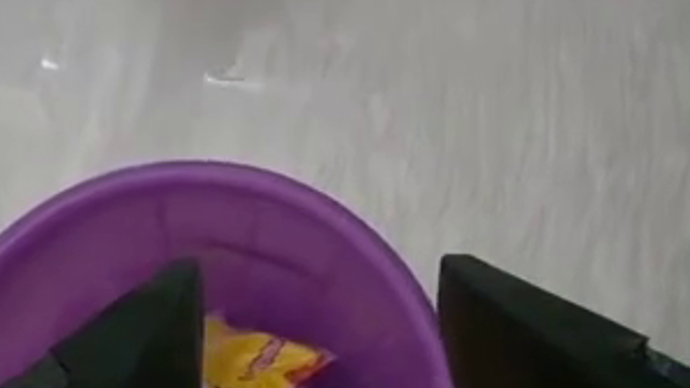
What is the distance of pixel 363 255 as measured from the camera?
0.793 ft

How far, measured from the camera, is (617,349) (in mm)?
79

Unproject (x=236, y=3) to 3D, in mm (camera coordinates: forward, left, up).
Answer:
(429, 64, 111)

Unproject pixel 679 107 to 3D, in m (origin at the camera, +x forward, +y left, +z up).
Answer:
(0.428, -0.179, 0.047)

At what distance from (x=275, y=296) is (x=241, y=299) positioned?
0.02 m

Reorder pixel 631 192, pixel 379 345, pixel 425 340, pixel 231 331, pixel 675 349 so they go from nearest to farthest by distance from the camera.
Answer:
pixel 425 340
pixel 379 345
pixel 231 331
pixel 675 349
pixel 631 192

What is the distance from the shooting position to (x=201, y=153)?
39.0 centimetres

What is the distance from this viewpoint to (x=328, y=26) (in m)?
0.43

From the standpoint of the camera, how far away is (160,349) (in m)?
0.08

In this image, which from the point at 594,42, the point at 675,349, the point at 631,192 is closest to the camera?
the point at 675,349

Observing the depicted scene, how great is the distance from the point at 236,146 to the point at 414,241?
10.4cm

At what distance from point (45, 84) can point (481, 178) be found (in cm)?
24.1

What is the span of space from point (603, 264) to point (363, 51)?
0.548ft

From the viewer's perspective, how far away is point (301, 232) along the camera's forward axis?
0.839 feet

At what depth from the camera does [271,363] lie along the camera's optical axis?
287 millimetres

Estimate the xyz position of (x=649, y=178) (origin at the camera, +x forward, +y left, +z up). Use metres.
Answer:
(0.409, -0.156, 0.008)

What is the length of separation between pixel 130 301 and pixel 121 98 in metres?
0.33

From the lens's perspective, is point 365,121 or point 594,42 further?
point 594,42

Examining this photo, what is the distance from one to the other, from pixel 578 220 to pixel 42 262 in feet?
0.88

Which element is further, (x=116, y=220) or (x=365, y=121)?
(x=365, y=121)

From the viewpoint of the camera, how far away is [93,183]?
236mm

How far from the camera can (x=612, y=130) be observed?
0.42 m
